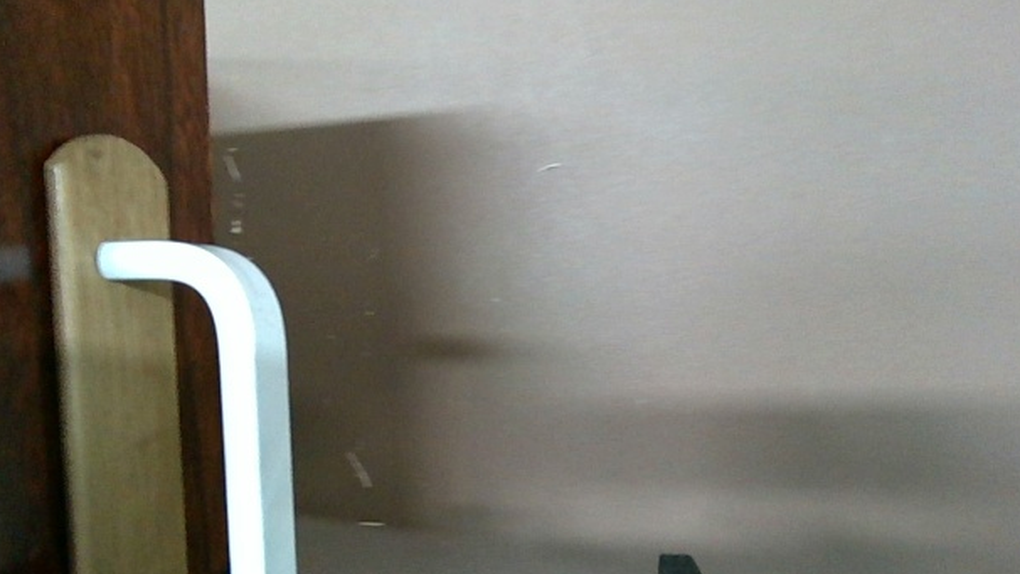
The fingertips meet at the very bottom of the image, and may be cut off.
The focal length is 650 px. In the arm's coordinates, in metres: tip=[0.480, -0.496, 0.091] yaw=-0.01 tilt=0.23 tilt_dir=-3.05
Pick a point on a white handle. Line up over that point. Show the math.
White handle: at (236, 290)
Spot straight below the gripper: (539, 452)
Error right in the picture ≈ -0.030 m
Error up in the picture ≈ 0.074 m
Picture right, in the arm's axes = (cos(yaw), sin(yaw)) = (cos(-0.01), sin(-0.01)) = (1.000, -0.010)
Picture up, in the arm's axes = (-sin(yaw), cos(yaw)) = (0.010, 1.000)
Move = error right * picture right + error up * picture up = -0.030 * (1.000, -0.010) + 0.074 * (0.010, 1.000) = (-0.029, 0.074) m
New position = tip + move = (0.480, -0.496) + (-0.029, 0.074) = (0.451, -0.422) m
Distance to move = sqrt((-0.029)^2 + 0.074^2) = 0.079 m
Lined up before moving (within 0.02 m)? 0.079 >= 0.02, so no
